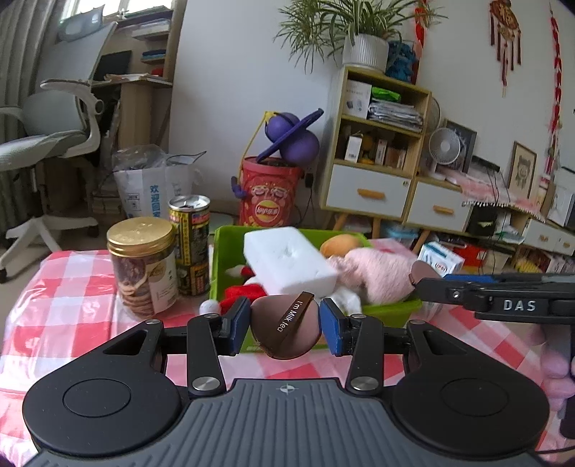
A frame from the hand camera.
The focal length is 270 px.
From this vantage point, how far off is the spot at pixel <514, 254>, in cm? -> Roughly 122.6 centimeters.
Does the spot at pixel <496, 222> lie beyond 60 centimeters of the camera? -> Yes
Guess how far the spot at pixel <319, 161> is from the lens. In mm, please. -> Looks like 1222 millimeters.
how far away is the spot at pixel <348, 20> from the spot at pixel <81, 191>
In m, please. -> Somewhere around 1.728 meters.
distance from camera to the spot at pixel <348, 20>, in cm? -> 78.1 centimeters or so.
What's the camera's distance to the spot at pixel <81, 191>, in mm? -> Close to 1312 millimeters.
